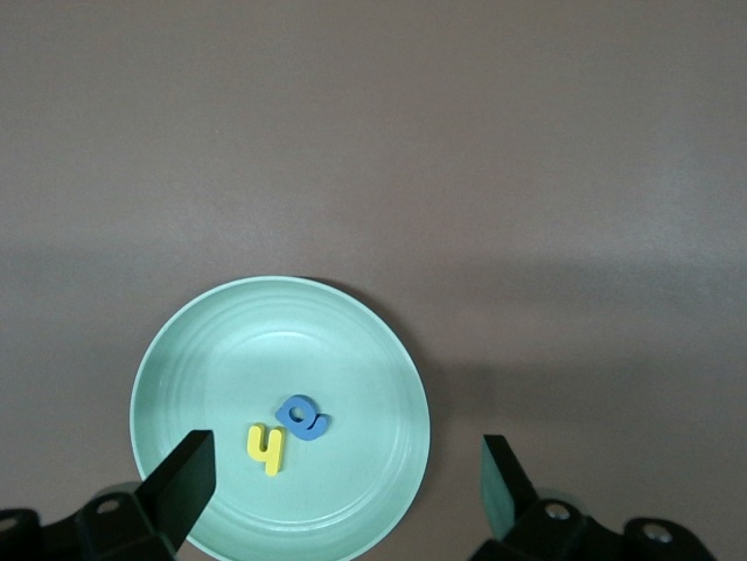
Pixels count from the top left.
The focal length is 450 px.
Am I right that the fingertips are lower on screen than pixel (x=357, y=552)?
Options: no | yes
no

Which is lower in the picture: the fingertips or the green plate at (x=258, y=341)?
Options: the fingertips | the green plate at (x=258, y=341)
the fingertips

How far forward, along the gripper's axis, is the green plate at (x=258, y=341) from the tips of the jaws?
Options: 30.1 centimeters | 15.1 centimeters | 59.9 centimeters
15.1 centimeters

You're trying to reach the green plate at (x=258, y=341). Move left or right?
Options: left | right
left

